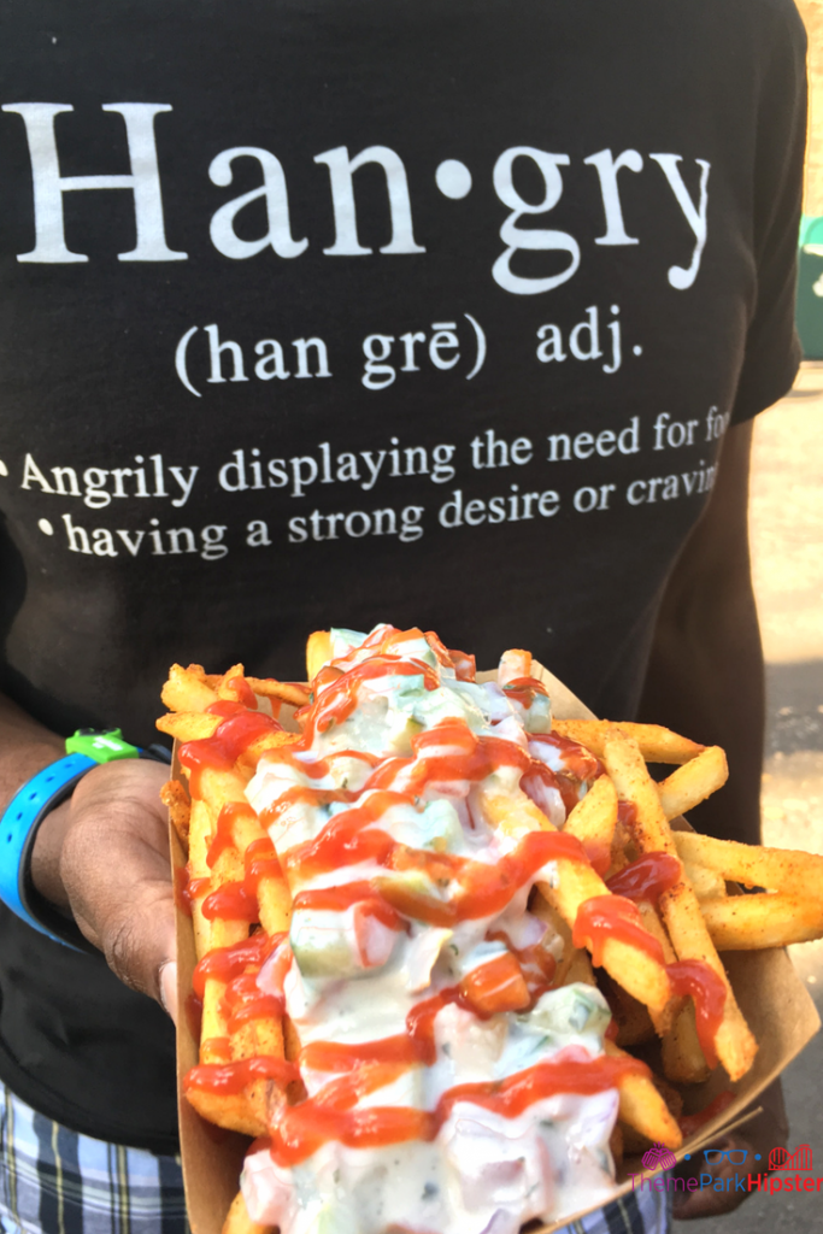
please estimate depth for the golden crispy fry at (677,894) 0.245 m.
